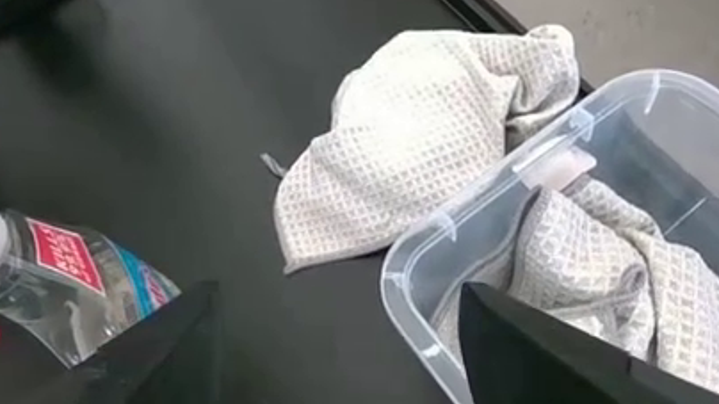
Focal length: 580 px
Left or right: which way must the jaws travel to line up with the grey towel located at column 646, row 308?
right

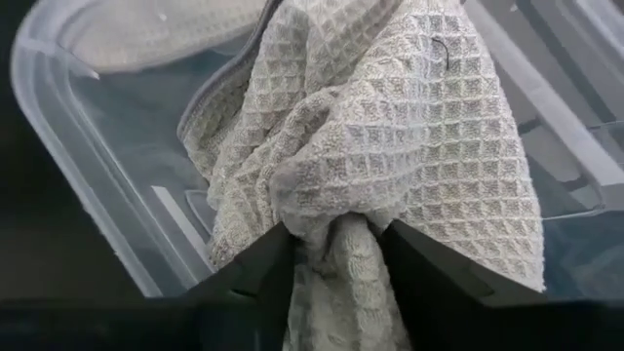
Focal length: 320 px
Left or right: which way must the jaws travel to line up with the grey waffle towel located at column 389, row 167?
right

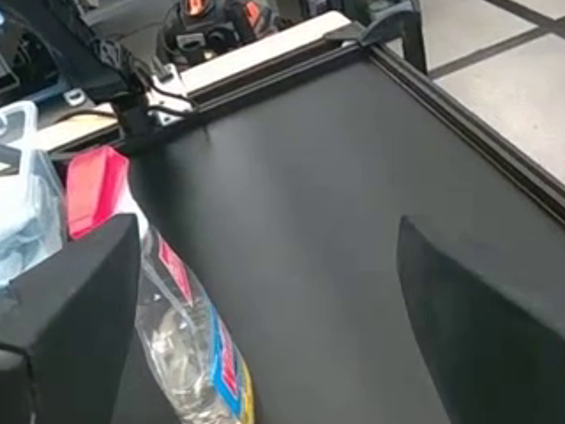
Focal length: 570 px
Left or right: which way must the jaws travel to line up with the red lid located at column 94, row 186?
left

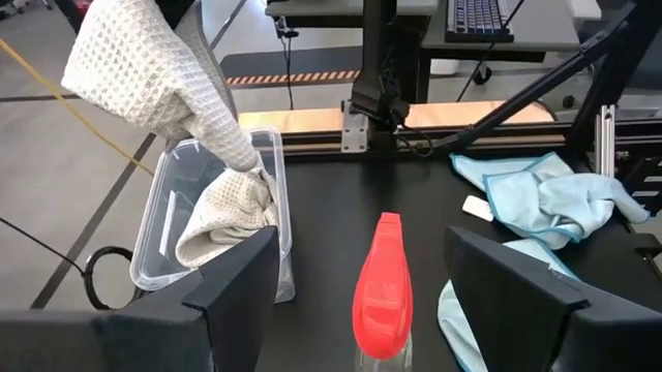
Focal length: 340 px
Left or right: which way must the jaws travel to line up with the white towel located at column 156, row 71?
left

